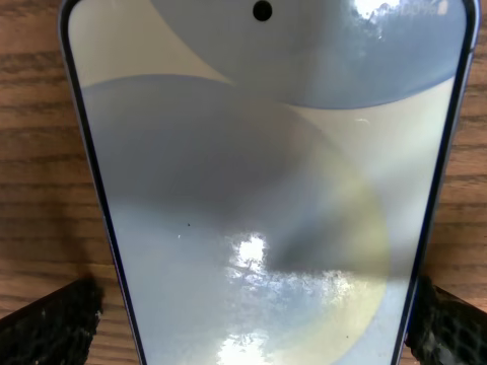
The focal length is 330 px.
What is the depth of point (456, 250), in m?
0.088
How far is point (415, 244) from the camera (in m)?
0.079
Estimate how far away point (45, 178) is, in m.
0.081
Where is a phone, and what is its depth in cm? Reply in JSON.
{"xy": [269, 107], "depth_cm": 6.5}
